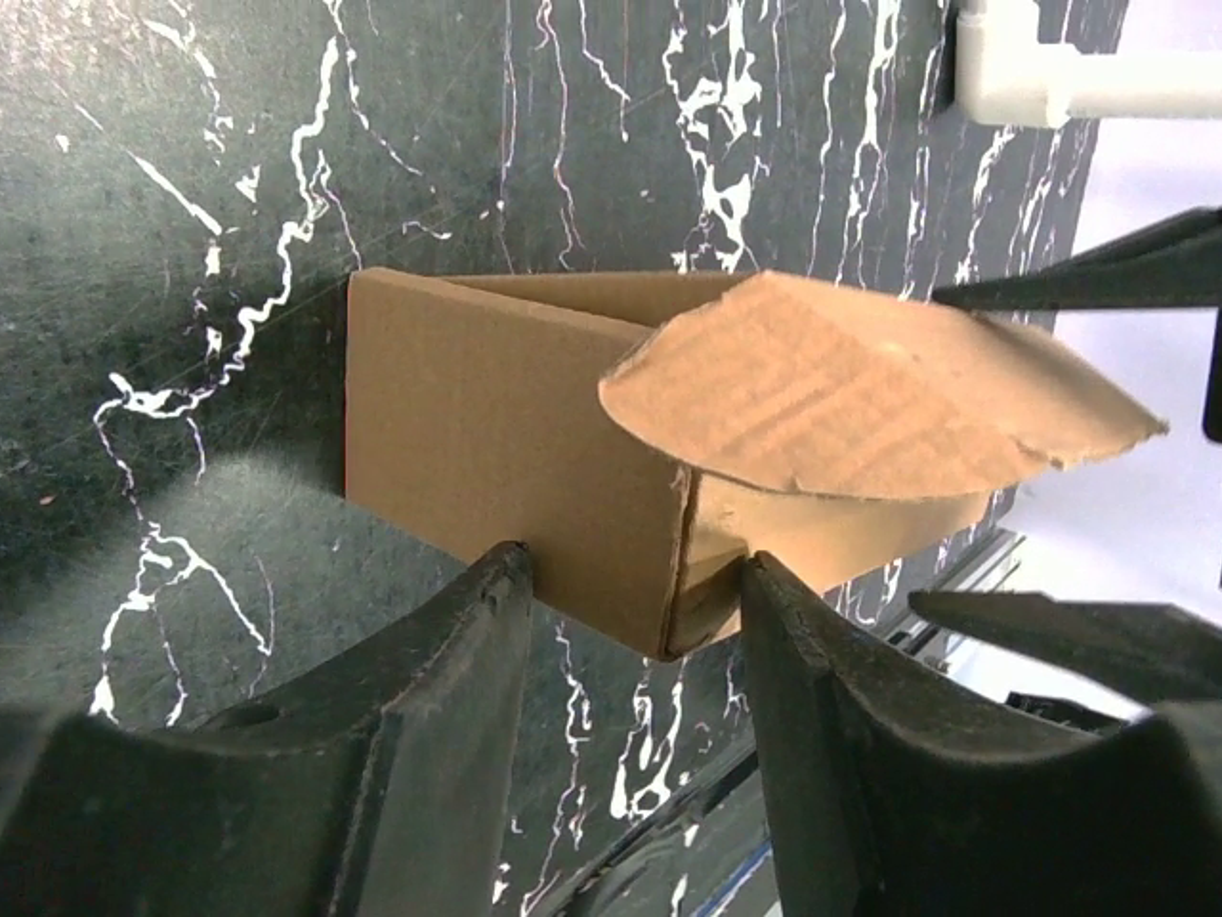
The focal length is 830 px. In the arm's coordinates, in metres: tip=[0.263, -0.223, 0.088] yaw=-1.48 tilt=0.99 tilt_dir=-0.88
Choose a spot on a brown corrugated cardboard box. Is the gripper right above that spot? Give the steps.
Brown corrugated cardboard box: pixel (550, 438)
Spot straight below the gripper: (632, 564)
Gap right in the picture ~ -0.010 m
Gap up in the picture ~ 0.025 m
Picture right, in the arm's axes = (cos(yaw), sin(yaw)) = (cos(-1.48), sin(-1.48)) = (0.091, -0.996)
Picture up, in the arm's axes = (-sin(yaw), cos(yaw)) = (0.996, 0.091)
Move = gap right * picture right + gap up * picture up = -0.010 * (0.091, -0.996) + 0.025 * (0.996, 0.091) = (0.024, 0.012) m
Target = tip + move = (0.263, -0.223) + (0.024, 0.012) = (0.287, -0.211) m
Length of the move = sqrt(0.024**2 + 0.012**2) = 0.027 m
Lined up (within 0.02 m)? 0.027 >= 0.02, so no
